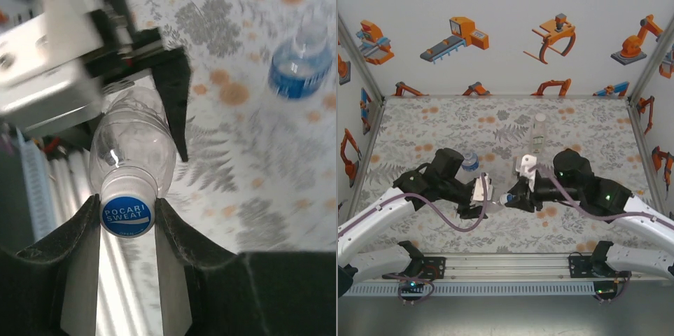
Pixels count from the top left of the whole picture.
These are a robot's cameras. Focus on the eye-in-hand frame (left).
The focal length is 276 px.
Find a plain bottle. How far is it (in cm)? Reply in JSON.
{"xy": [131, 147], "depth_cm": 16.8}
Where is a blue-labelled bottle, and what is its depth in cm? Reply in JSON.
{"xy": [299, 66], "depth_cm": 31.0}
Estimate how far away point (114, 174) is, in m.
0.147
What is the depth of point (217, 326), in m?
0.029
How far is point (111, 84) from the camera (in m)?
0.166
